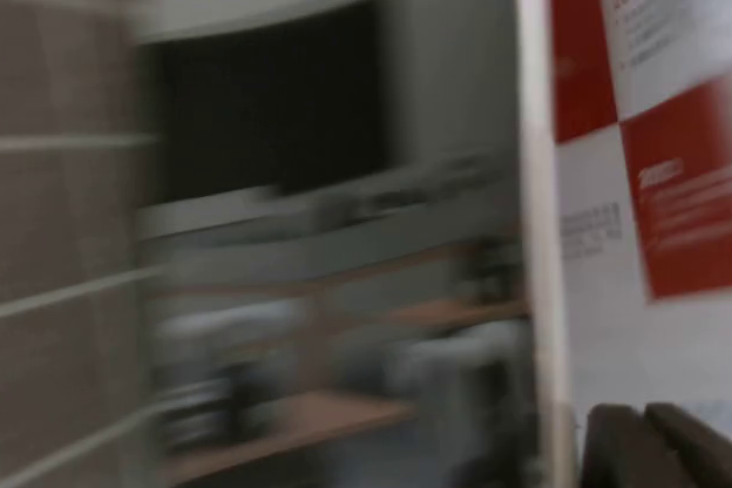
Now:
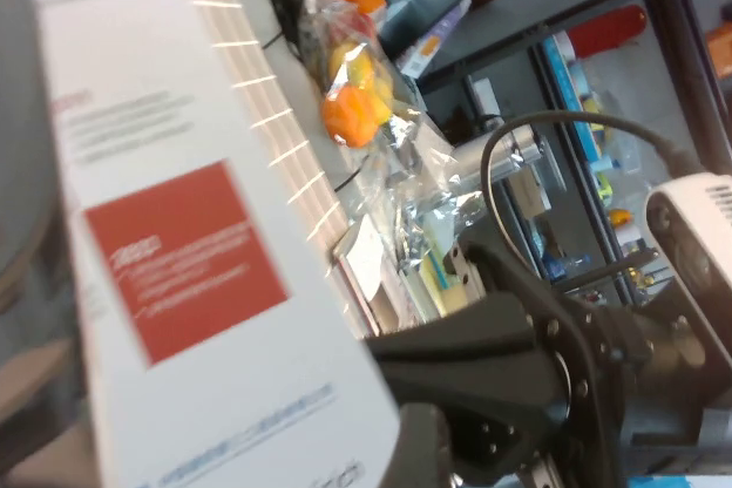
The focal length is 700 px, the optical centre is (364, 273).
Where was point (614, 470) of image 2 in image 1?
out of view
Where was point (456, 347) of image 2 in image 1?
out of view
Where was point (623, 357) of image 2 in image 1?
out of view
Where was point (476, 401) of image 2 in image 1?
out of view
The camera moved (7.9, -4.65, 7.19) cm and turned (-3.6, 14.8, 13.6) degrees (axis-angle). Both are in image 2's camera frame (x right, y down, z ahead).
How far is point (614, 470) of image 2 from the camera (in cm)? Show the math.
Match in image 1: out of view, so can't triangulate
Depth by eye ≈ 21.3 cm
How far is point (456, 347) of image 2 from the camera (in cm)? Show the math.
Match in image 1: out of view, so can't triangulate
Depth by eye ≈ 22.5 cm
